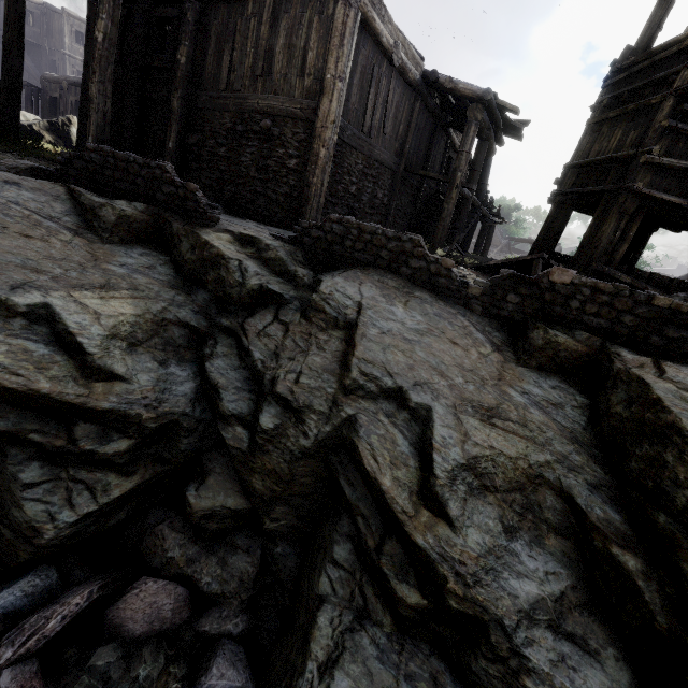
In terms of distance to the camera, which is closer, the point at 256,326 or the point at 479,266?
the point at 256,326

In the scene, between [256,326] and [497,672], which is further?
[256,326]

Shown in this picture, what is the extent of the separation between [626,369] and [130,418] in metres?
6.49

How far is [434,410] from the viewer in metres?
4.23

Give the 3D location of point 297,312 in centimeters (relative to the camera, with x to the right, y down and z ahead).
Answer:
(-79, -53, 579)

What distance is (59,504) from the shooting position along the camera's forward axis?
4.20 m

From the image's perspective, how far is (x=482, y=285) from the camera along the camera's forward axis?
5457 mm

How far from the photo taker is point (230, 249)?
6.03 metres

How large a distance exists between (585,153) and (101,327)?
14119 millimetres

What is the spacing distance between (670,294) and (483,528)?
33.4 feet

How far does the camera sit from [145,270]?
227 inches

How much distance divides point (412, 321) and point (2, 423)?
17.5 feet

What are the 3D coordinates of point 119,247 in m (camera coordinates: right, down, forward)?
(-3.73, -1.60, 5.73)

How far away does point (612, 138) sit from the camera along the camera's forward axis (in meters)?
10.1

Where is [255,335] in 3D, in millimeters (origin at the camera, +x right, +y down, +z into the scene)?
(-1438, -131, 5578)

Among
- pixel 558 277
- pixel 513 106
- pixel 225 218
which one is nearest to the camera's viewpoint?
pixel 558 277

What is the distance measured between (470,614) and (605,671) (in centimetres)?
137

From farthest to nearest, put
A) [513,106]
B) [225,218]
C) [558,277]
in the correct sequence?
[513,106]
[225,218]
[558,277]

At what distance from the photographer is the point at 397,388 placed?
450cm

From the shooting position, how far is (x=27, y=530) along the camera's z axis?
402 centimetres

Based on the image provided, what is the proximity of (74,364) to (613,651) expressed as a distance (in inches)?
266

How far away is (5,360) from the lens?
391cm
